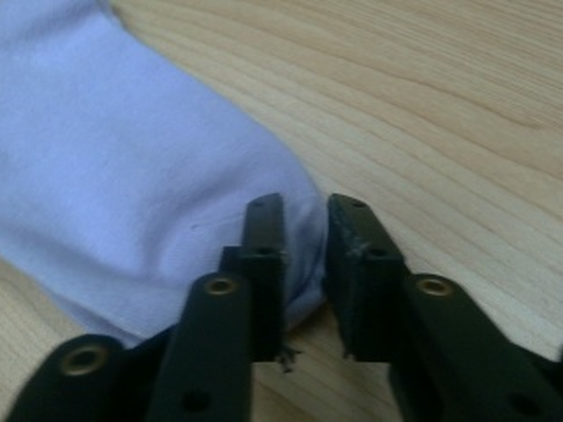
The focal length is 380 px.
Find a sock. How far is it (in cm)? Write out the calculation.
Position in the image: (92, 162)
Edges: (17, 267), (173, 68)
Size in pixels = sqrt((173 - 17)^2 + (267 - 68)^2) = 253 px
Real size: about 7.9 cm
Depth = focal length * real size / size in pixels = 380 * 7.9 / 253 = 11.9 cm
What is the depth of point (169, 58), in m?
0.152
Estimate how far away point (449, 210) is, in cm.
11.8
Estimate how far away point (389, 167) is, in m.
0.126
